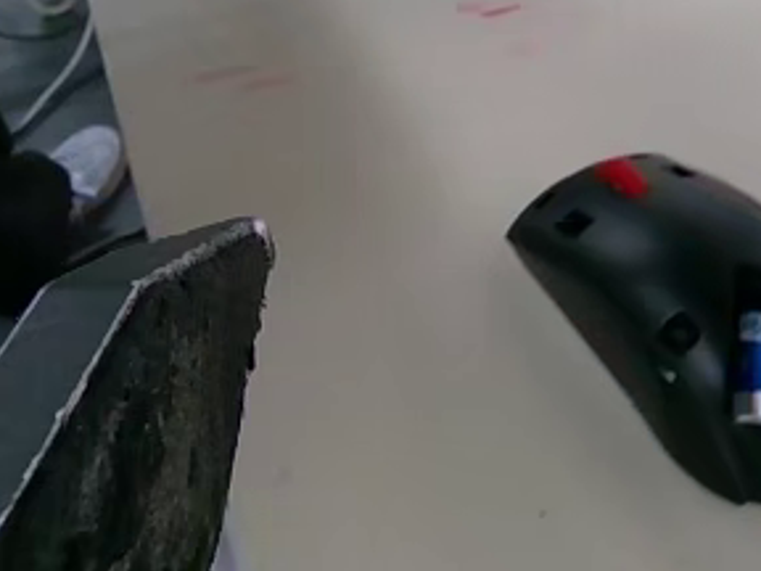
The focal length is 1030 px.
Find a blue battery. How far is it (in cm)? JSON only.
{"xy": [757, 350], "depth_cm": 22.4}
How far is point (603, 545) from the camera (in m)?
0.234
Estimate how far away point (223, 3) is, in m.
0.367
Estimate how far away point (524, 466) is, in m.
0.247
